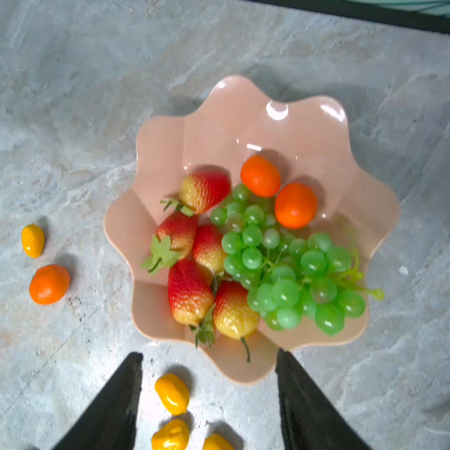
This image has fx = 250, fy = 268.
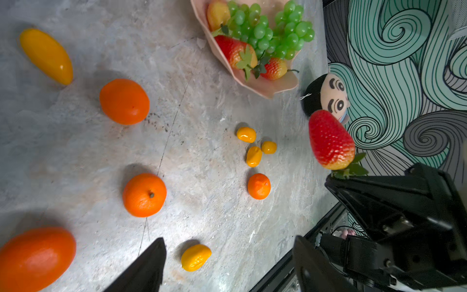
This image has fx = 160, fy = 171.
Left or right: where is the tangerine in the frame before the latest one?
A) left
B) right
B
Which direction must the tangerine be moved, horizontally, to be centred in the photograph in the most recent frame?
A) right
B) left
A
